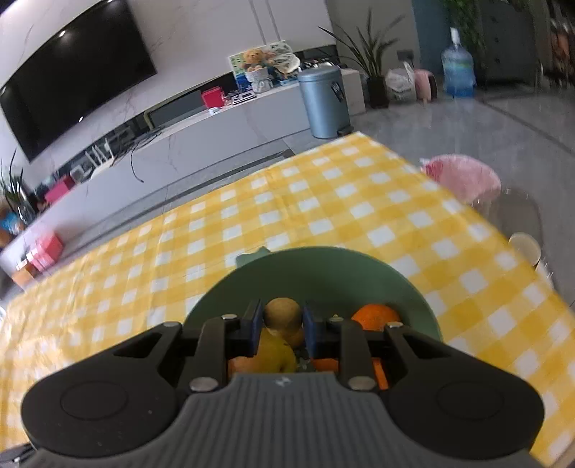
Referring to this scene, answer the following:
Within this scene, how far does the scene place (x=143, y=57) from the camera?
1216 mm

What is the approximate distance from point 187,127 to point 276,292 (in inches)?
60.53

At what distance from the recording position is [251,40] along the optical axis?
1406 mm

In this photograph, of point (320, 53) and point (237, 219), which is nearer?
point (237, 219)

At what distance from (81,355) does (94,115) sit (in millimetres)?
1846

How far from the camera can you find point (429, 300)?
0.781 ft

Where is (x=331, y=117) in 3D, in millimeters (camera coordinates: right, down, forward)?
(276, -708, 1389)

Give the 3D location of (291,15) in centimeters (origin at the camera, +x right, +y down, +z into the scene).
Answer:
(6.0, -153.7, 133.2)

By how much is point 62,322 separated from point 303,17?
2.04 metres

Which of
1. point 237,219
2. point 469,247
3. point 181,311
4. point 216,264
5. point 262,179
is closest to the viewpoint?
point 469,247

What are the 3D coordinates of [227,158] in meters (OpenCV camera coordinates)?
(-0.351, -0.549, 1.653)

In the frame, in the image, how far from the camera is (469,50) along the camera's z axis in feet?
4.52

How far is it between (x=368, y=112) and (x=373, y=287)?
1799mm

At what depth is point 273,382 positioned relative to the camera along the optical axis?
0.181 feet

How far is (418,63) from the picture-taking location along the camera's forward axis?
5.544 ft

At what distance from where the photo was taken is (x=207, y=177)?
1573mm

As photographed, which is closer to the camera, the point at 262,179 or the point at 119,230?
the point at 262,179

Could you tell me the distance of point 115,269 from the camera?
43.0 centimetres

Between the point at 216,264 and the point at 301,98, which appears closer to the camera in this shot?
the point at 216,264

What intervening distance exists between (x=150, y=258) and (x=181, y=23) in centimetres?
168.5

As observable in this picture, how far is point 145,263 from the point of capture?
16.37 inches

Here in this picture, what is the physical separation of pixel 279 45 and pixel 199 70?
21.66 inches

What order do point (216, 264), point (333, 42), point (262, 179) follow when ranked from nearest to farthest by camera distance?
1. point (216, 264)
2. point (262, 179)
3. point (333, 42)
